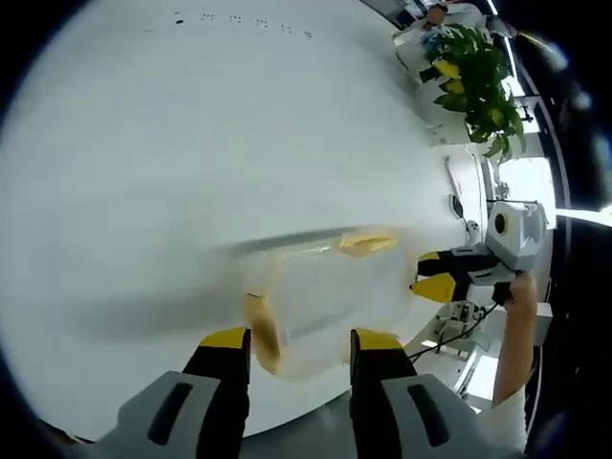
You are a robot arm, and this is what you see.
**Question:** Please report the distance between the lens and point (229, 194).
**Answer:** around 170 mm

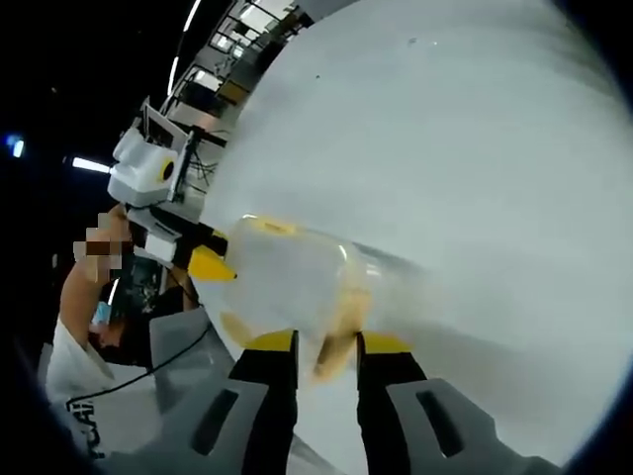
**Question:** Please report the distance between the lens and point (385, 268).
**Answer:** around 177 mm

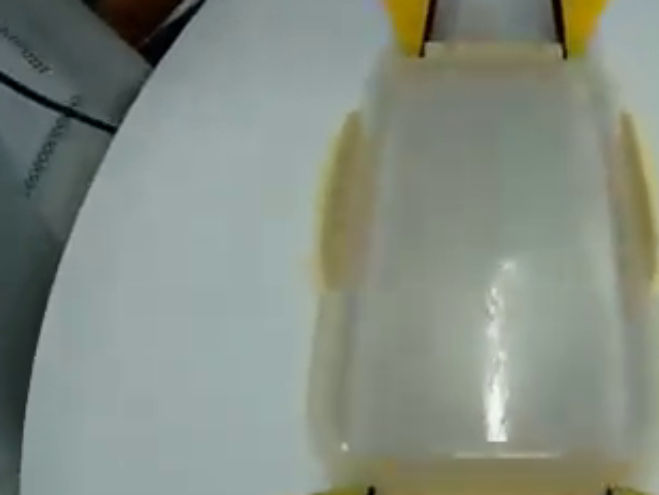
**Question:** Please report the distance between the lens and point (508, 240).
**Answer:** around 143 mm

